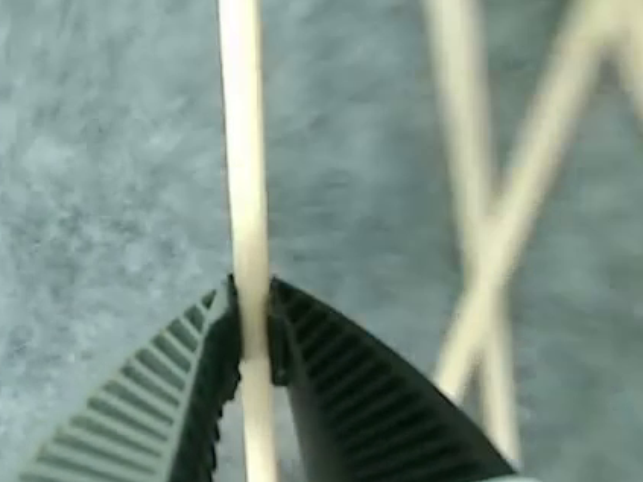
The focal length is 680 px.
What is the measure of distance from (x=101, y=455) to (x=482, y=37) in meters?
0.114

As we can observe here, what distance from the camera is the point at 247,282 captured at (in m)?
0.127

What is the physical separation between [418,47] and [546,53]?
1.14 inches

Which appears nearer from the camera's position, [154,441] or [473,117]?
[154,441]

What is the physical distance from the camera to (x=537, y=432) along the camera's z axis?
17.7cm

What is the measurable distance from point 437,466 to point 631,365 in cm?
11.1

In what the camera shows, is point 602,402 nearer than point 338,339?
No

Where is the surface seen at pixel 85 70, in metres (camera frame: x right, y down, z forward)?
(-0.049, -0.036, 0.142)

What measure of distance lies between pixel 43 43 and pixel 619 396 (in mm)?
159

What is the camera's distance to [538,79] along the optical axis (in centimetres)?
15.3

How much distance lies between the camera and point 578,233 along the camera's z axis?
164mm

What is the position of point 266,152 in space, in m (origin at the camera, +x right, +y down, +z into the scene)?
(-0.012, -0.020, 0.151)

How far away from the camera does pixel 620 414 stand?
17.8 centimetres

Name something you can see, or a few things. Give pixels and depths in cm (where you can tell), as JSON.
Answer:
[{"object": "pale round wooden chopstick", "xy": [237, 79]}, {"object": "grey carpet-like tabletop", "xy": [15, 155], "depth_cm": 14.5}]

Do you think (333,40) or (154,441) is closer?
(154,441)

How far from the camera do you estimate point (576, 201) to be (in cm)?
16.2

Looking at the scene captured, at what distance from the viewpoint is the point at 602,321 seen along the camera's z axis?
0.561ft

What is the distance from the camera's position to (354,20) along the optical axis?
145mm
